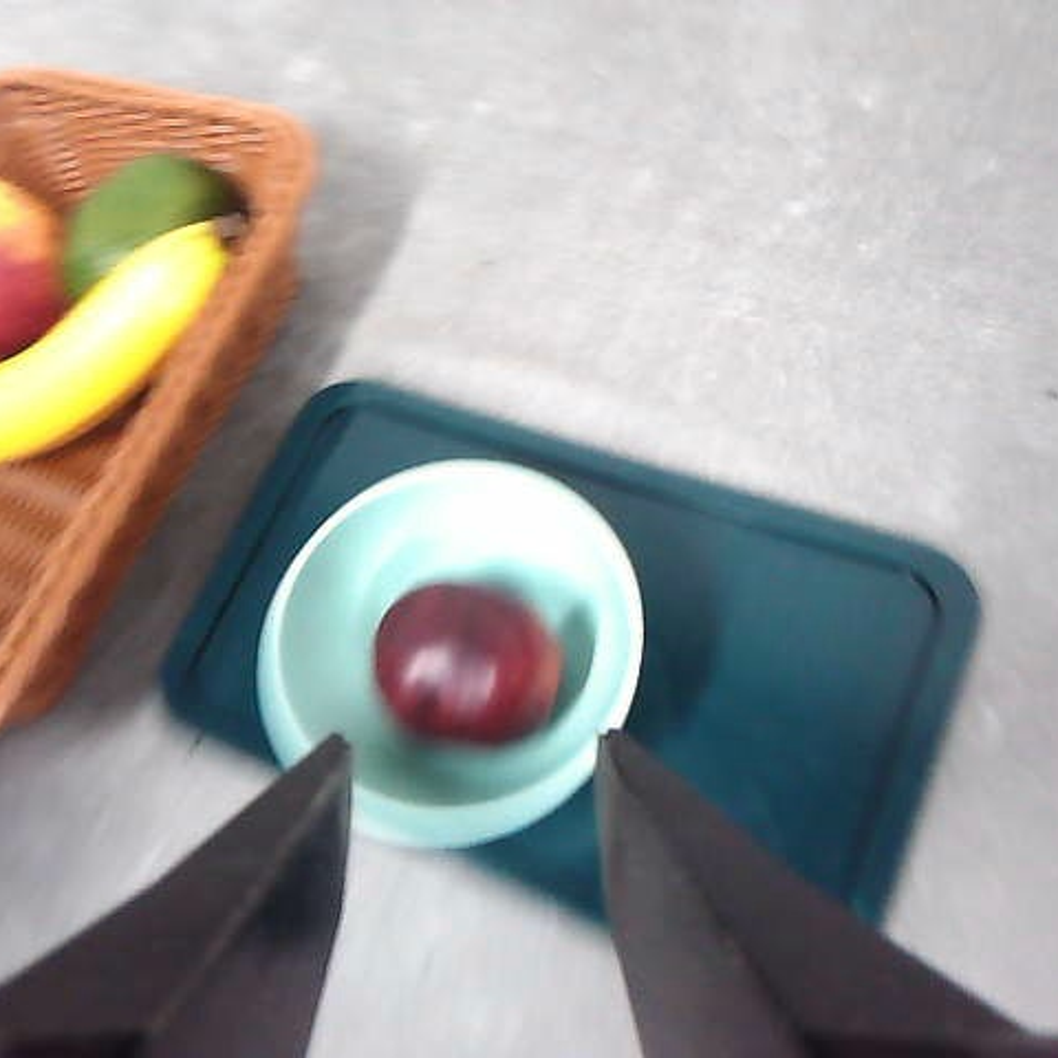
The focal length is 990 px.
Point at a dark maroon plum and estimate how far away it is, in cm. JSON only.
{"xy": [468, 662], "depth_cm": 30.5}
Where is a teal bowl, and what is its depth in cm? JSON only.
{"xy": [325, 616], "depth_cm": 34.0}
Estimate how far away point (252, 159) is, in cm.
41.4
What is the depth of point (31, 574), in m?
0.411
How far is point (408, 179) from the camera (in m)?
0.463
